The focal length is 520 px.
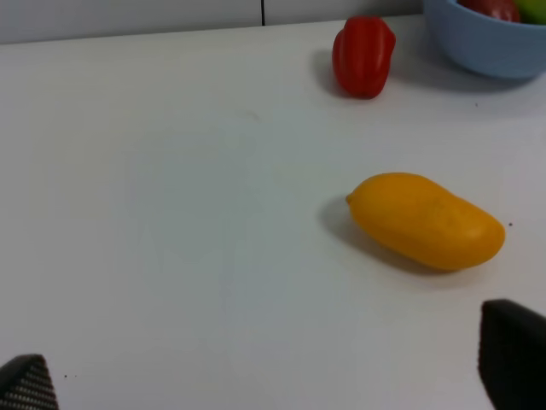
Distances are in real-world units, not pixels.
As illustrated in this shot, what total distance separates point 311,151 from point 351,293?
165mm

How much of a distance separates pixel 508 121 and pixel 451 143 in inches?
2.95

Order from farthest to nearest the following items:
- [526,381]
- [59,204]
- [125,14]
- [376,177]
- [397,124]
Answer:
[125,14] > [397,124] > [59,204] > [376,177] > [526,381]

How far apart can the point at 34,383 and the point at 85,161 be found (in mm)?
414

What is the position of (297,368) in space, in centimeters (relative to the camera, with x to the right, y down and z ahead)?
(1.4, 11.0, 35.8)

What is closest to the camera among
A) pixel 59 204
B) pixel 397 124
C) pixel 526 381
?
pixel 526 381

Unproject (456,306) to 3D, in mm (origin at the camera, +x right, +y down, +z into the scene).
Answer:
(135, 74, 392)

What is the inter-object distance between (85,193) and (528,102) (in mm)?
466

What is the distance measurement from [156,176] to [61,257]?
11.2 cm

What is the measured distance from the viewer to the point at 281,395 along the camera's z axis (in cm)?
34.5

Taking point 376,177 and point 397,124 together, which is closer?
point 376,177

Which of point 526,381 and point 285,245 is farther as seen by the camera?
point 285,245

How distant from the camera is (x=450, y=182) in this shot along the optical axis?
482 mm

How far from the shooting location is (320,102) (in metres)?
0.561

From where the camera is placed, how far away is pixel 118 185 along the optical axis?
47.4 centimetres

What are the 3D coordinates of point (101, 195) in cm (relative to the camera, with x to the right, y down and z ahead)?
(-15.8, -1.2, 46.6)

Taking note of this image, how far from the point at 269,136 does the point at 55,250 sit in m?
0.226

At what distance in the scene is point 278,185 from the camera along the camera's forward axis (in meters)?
0.476

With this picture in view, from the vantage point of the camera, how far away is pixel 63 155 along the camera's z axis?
0.500 metres

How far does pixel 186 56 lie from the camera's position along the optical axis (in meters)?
0.616

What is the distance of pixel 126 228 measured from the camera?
1.446ft

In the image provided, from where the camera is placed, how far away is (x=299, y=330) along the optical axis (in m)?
0.378

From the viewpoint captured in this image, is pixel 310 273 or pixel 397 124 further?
pixel 397 124
